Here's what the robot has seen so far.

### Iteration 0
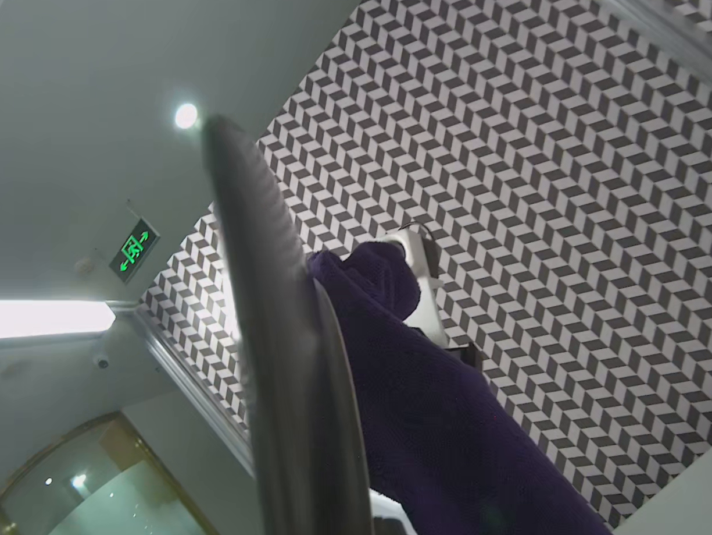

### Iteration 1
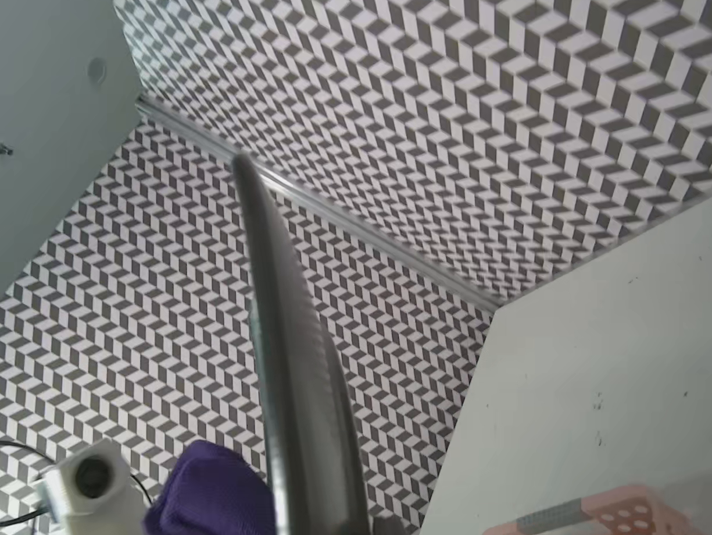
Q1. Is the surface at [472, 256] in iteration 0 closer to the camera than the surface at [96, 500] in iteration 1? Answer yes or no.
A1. no


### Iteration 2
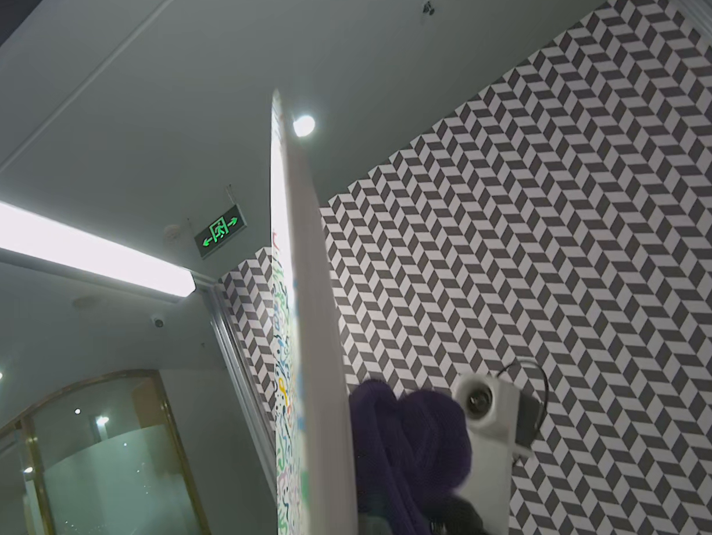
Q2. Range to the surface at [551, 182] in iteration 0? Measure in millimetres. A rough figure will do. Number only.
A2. 690

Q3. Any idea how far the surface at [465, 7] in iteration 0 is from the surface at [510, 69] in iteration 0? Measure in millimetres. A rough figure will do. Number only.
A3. 128

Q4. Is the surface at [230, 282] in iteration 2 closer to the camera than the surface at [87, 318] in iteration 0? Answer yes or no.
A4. no

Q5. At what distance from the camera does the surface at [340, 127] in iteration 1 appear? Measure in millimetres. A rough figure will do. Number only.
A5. 680

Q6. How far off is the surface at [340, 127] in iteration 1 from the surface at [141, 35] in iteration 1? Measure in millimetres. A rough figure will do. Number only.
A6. 409

